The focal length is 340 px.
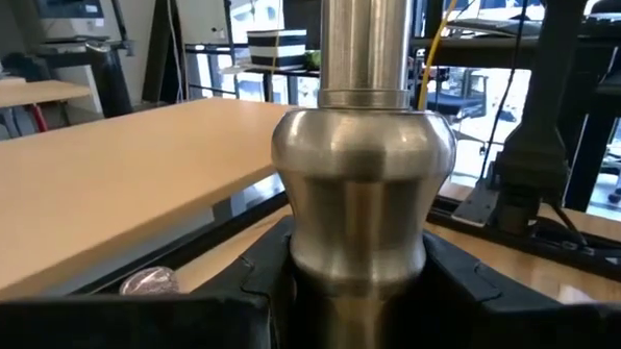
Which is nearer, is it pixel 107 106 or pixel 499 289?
pixel 499 289

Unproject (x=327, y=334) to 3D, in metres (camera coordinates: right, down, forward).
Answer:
(0.004, 0.036, 0.075)

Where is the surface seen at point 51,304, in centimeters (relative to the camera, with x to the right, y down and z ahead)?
(-2.8, 1.4, 3.6)

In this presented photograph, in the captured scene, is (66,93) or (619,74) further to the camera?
(66,93)

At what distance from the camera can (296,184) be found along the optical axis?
2.85 inches

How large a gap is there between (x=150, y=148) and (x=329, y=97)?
2.672 feet

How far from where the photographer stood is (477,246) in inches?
20.91

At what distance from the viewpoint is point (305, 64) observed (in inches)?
87.06

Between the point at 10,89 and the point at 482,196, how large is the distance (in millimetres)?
2397

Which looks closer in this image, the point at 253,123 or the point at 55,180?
the point at 55,180

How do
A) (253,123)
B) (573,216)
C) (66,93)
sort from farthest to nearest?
(66,93) > (253,123) > (573,216)

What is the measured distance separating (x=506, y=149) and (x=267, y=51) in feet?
6.29

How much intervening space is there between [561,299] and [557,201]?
128 millimetres

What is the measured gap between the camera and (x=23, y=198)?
56.1cm

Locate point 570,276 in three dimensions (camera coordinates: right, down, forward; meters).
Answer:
(0.362, 0.142, 0.465)

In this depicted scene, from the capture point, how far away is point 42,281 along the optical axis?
390 millimetres

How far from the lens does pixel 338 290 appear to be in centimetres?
7.1

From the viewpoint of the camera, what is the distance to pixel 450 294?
0.220 ft

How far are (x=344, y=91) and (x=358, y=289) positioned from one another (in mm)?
41

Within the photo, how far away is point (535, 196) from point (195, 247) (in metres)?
0.51

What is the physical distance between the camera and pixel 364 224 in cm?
6.8

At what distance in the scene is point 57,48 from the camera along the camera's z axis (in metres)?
2.22

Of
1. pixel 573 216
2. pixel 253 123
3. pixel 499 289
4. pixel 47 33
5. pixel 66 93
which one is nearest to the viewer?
pixel 499 289
